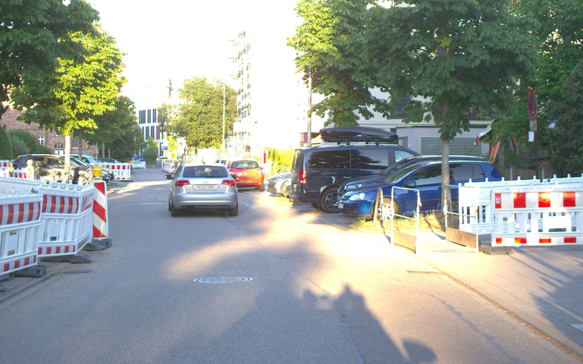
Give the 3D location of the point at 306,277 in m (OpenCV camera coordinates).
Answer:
(0.20, 1.28, 14.39)

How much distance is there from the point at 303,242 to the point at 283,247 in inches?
50.9

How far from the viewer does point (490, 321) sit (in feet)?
35.2

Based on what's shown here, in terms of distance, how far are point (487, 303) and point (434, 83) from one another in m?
10.9

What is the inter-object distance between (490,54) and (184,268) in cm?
948

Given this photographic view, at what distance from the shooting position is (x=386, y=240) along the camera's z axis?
20.9 metres

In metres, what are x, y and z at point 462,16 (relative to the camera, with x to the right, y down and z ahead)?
(3.67, -3.53, 22.83)

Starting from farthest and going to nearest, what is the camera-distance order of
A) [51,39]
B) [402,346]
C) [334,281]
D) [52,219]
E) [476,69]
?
[476,69]
[51,39]
[52,219]
[334,281]
[402,346]

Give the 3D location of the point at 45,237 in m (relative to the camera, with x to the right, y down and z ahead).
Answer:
(-3.38, 0.76, 14.57)

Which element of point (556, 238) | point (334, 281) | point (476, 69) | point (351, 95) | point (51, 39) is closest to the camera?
point (334, 281)

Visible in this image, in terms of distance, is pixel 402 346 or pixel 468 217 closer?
pixel 402 346

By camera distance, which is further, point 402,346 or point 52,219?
point 52,219

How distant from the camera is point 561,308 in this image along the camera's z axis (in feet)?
37.3

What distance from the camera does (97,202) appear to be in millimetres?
19349

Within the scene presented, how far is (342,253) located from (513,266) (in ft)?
10.8

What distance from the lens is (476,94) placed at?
2287cm

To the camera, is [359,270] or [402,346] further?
[359,270]

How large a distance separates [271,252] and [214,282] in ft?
14.1

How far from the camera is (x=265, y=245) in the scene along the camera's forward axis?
19056 millimetres

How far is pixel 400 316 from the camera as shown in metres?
10.8

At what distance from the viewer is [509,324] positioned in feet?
34.5

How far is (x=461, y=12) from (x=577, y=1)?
10523 mm

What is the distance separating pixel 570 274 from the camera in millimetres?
14647
